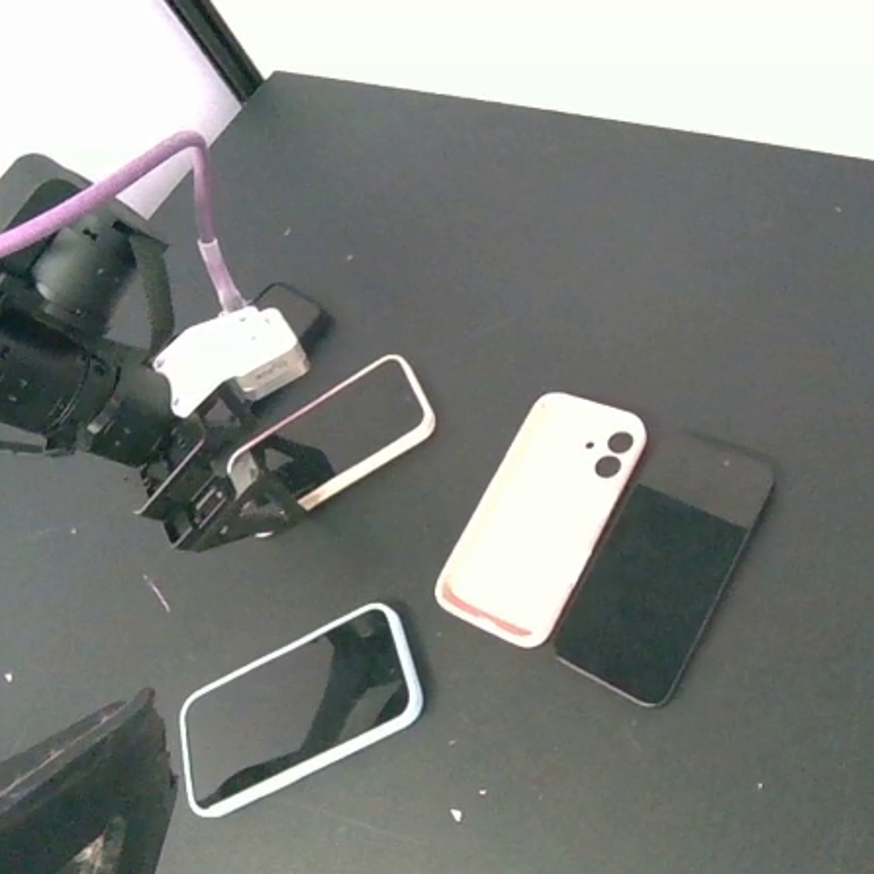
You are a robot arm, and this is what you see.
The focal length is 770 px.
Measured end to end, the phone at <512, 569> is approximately 15.2 cm.
